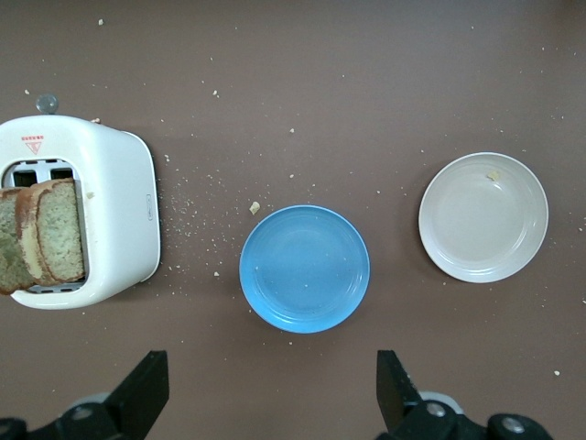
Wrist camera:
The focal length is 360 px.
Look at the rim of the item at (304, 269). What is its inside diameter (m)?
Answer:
0.185 m
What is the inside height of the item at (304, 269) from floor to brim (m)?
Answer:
0.018 m
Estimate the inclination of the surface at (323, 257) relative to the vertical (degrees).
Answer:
87°
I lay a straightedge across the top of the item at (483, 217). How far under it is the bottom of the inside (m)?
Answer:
0.014 m
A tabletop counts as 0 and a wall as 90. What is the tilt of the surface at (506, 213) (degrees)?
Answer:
4°
